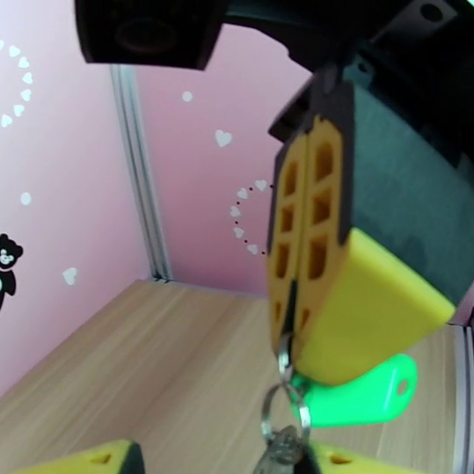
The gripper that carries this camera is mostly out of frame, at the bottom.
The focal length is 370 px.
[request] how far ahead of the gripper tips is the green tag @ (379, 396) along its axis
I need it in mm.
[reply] ~10 mm.
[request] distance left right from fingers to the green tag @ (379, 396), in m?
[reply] 0.044 m right.
